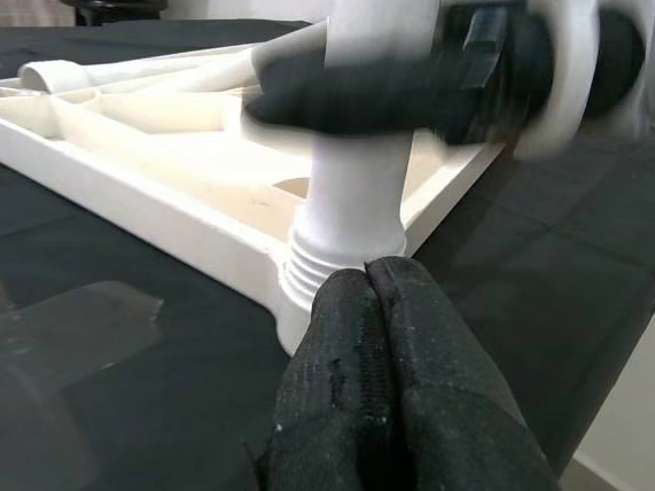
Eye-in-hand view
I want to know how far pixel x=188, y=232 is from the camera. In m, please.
0.228
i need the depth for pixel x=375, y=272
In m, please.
0.090
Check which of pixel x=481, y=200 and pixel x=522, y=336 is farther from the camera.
pixel x=481, y=200
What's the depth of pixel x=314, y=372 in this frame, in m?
0.064
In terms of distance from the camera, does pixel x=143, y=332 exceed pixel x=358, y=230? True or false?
true
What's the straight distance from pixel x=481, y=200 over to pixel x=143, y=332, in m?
0.257
